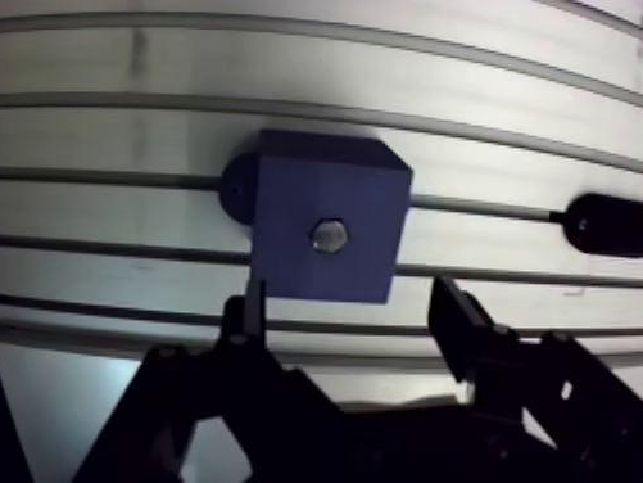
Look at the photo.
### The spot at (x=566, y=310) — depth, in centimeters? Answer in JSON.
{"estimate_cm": 37}

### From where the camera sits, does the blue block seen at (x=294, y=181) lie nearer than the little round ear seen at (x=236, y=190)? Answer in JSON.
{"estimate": true}

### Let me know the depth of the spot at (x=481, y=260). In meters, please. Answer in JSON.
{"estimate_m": 0.34}

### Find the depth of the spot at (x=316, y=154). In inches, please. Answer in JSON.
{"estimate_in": 9}

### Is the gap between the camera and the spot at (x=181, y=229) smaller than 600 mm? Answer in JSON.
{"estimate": true}

